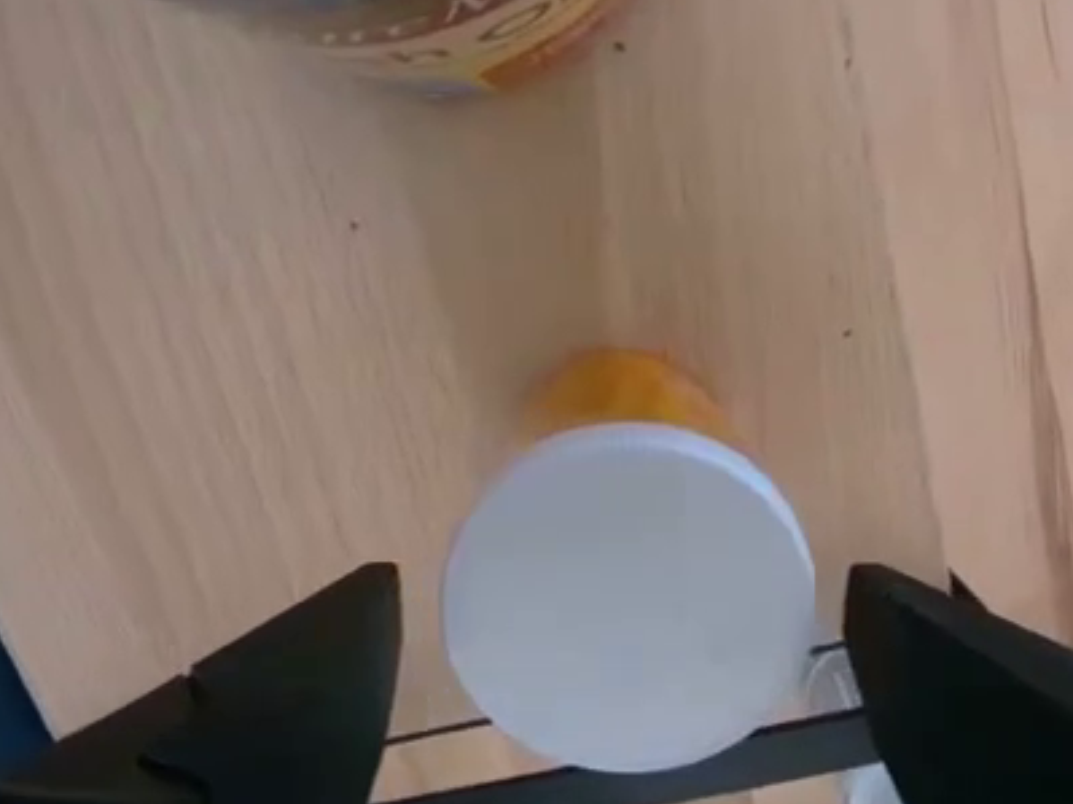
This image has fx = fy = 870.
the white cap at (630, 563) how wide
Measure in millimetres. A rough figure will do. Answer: 44 millimetres
